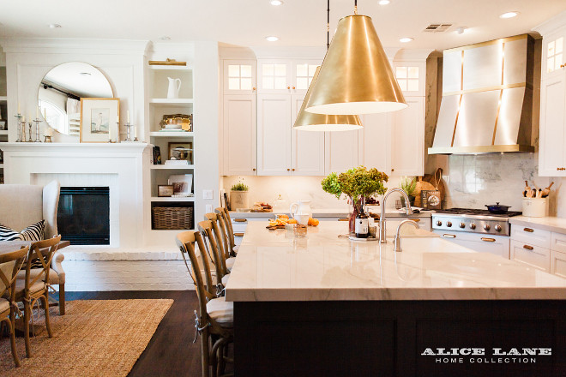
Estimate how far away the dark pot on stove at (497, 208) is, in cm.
468.4
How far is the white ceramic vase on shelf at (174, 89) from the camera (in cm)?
515.2
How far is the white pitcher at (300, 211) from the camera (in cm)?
337.9
